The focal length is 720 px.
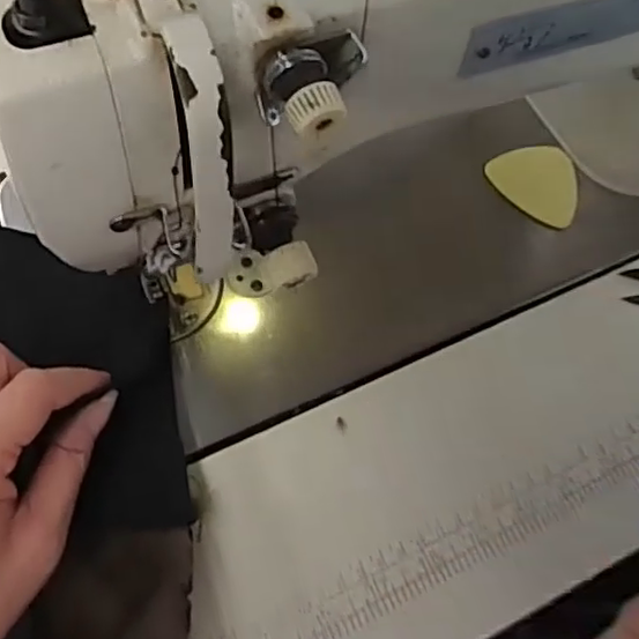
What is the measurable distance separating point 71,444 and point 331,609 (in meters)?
0.132

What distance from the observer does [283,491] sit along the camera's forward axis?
1.157 feet

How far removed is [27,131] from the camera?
0.561 feet

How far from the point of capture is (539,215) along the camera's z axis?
0.425 m

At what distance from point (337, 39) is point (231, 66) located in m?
0.031

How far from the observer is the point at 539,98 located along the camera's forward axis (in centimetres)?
43.2

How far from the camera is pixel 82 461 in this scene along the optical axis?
0.306m

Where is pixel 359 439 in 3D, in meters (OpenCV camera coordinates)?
(0.017, 0.052, 0.368)

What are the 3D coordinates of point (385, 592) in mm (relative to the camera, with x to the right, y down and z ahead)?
(26, 111, 350)

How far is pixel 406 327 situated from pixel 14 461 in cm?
23.5

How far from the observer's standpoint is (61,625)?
30.0 cm

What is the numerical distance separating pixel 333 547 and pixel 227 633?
0.184 feet

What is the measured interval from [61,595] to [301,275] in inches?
6.37

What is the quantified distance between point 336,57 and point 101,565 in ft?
0.738

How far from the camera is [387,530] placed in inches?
14.12

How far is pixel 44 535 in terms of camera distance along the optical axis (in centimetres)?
28.5

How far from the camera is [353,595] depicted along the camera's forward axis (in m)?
0.347

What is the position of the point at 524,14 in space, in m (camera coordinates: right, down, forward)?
(0.064, -0.096, 0.213)
